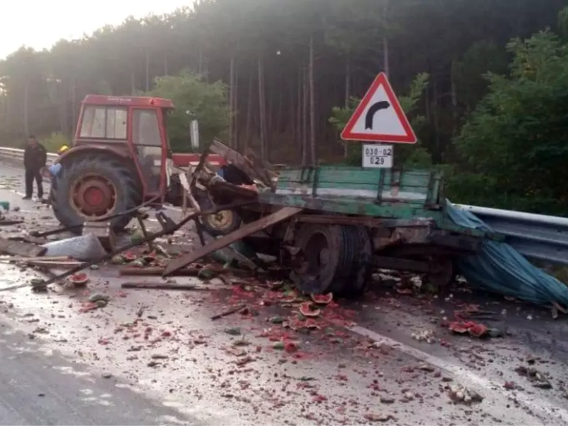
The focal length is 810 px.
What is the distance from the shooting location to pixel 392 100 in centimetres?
906

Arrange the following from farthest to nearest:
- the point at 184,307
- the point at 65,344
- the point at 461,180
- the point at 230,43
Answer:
the point at 230,43, the point at 461,180, the point at 184,307, the point at 65,344

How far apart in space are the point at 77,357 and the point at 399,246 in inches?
146

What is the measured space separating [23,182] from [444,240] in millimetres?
22355

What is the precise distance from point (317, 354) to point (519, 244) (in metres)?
3.49

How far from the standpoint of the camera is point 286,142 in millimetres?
60789

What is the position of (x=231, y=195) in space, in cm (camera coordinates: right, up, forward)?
(-69, 23, 1055)

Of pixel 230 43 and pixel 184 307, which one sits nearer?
pixel 184 307

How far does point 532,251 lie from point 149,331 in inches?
167

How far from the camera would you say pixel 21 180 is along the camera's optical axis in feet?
95.6

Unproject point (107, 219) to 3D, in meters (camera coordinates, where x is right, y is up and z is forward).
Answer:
(-2.49, -0.10, 11.36)

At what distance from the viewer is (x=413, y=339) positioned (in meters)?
6.97

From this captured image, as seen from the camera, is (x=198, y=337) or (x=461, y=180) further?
(x=461, y=180)

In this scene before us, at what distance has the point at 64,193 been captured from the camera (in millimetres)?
13637

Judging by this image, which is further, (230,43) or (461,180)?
(230,43)

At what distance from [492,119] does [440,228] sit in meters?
11.0

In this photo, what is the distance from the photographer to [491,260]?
8.63 metres

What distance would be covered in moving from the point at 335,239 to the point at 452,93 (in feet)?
127

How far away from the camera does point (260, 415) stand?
5.02 meters

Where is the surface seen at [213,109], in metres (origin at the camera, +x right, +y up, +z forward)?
(-3.35, 4.89, 38.22)

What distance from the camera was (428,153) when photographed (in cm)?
2779

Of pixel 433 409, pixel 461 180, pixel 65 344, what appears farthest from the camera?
pixel 461 180

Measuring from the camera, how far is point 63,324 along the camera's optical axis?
24.1 feet
